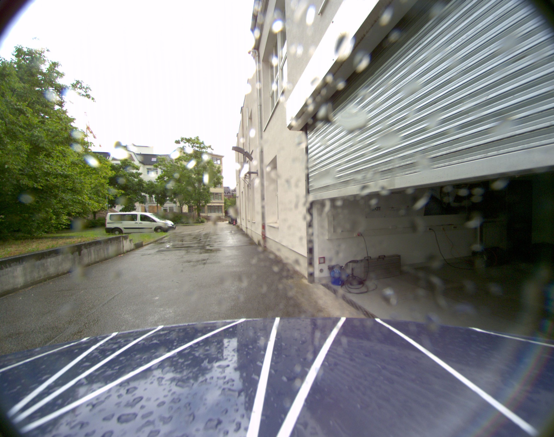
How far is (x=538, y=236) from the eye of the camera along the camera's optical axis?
627 cm

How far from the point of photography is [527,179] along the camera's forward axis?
104 centimetres

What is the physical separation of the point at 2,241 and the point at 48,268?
544 cm

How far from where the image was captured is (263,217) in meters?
8.07

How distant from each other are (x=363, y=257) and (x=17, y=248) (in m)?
10.1

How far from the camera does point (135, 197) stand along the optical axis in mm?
28390

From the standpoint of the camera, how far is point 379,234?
4307 millimetres

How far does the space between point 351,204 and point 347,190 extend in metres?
0.22

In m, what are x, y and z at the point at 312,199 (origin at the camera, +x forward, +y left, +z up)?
(3.58, -0.63, 0.38)

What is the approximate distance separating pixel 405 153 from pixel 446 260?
4693mm

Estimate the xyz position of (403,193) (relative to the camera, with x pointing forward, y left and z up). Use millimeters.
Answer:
(1749, -1129, 241)

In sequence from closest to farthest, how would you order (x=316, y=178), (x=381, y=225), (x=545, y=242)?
1. (x=316, y=178)
2. (x=381, y=225)
3. (x=545, y=242)

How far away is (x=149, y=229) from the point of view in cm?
1588

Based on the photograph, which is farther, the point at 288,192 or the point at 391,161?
the point at 288,192

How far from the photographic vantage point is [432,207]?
1514 millimetres

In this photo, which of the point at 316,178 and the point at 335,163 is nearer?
the point at 335,163

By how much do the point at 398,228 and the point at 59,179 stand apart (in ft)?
34.7

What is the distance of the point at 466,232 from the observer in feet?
16.2

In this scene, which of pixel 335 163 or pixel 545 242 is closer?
pixel 335 163

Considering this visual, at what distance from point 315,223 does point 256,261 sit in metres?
3.43

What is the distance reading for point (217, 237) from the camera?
43.9ft

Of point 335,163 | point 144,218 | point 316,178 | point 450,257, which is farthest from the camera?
point 144,218

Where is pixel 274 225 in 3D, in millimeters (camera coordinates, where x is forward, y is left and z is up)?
(7881, 139, -193)
